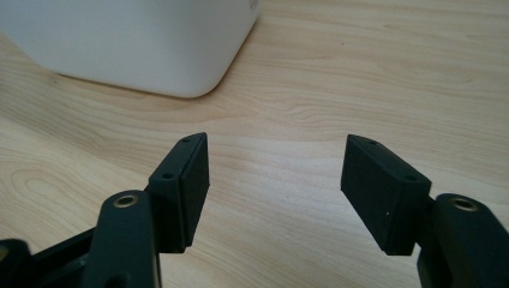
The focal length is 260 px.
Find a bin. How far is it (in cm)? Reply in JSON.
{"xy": [132, 41], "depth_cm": 20.0}
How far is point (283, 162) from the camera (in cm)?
20.9
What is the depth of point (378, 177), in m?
0.08
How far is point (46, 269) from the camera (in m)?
0.06
